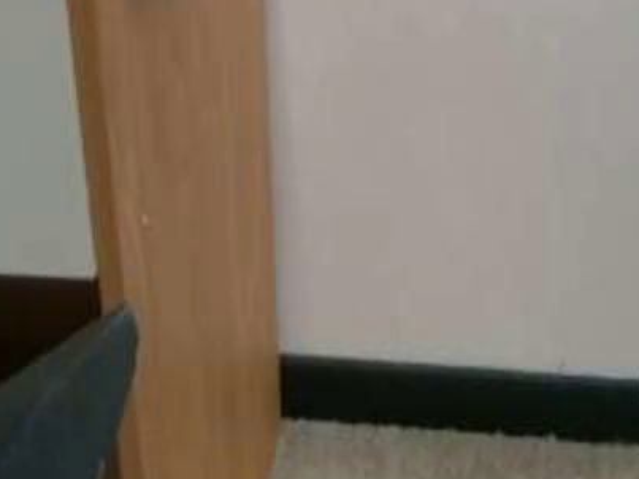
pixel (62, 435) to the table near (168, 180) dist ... 14.3 in
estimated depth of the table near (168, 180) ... 18.2 in
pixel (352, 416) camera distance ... 32.6 in
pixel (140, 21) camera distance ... 16.1 in
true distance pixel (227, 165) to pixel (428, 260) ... 10.3 in
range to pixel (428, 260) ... 30.2 in
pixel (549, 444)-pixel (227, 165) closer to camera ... pixel (227, 165)
